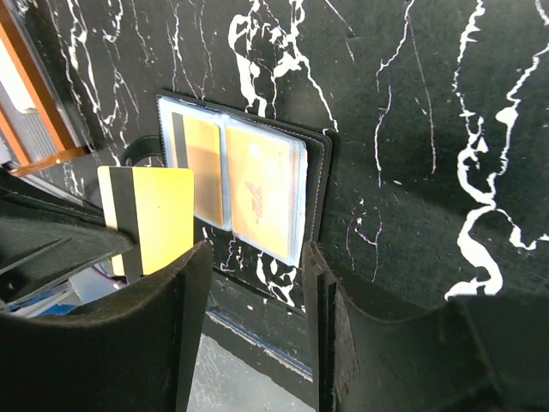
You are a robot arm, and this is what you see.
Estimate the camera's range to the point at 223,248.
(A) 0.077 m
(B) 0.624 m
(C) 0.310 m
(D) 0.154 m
C
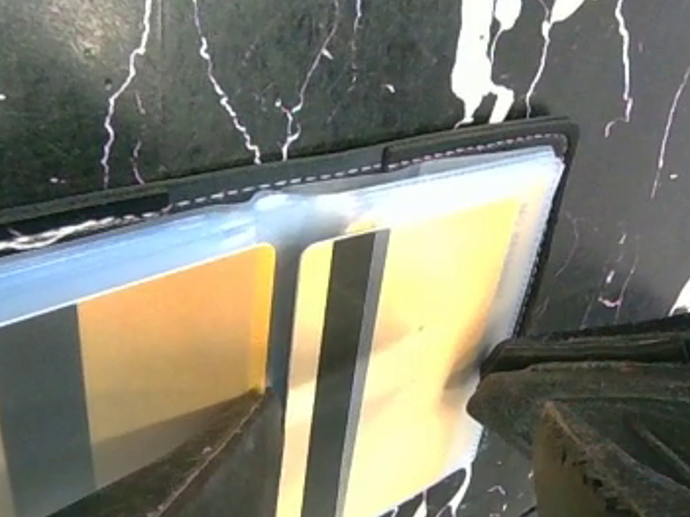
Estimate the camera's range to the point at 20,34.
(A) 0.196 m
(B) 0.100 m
B
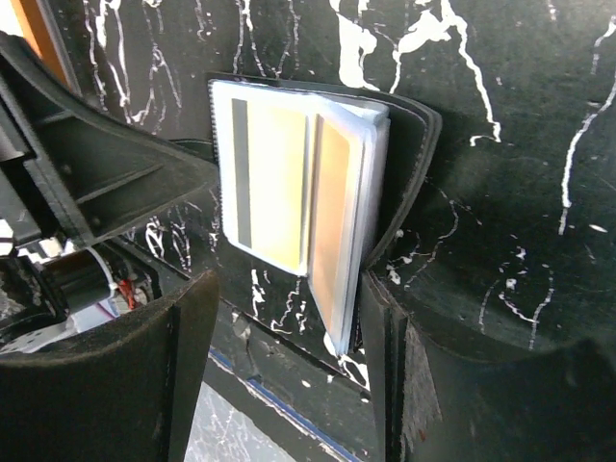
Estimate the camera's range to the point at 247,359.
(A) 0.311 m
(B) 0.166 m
A
